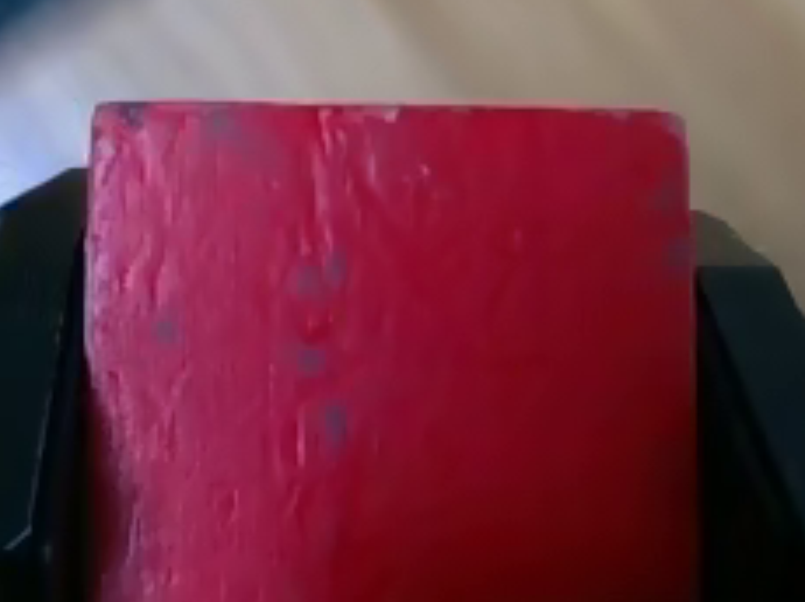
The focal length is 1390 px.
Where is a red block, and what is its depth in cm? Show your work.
Location: (390, 404)
Edges: (92, 416), (694, 416)
Span in pixels = 694 - 92 = 602 px
Real span ~ 4.4 cm
Depth = focal length * real span / span in pixels = 1390 * 4.4 / 602 = 10.2 cm
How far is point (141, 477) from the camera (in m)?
0.10
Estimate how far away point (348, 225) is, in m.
0.10
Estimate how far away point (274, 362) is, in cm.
10.1
